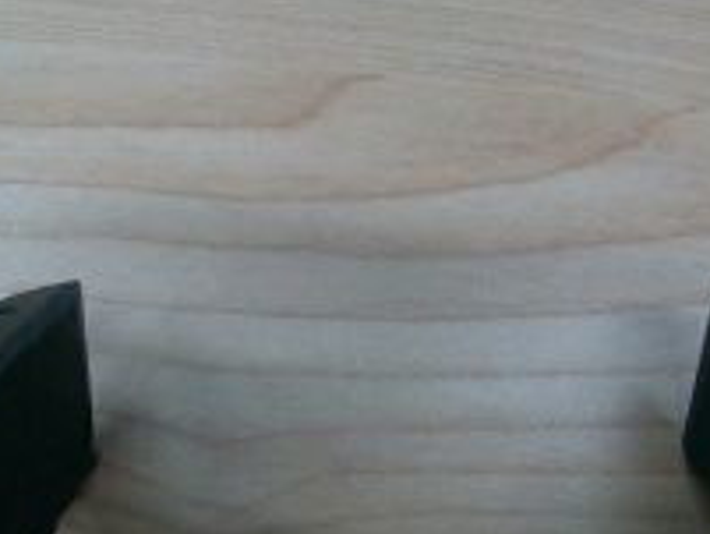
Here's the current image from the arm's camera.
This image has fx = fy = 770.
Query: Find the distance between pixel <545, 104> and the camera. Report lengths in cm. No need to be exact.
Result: Approx. 13 cm.
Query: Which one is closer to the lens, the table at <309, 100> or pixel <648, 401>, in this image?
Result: Pixel <648, 401>.
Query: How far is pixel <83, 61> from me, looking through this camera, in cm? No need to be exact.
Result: Approx. 13 cm.
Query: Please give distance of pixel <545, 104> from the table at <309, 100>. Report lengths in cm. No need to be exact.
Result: Approx. 4 cm.
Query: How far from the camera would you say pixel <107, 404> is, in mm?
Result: Approx. 103 mm.
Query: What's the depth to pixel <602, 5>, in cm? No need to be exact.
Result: Approx. 14 cm.
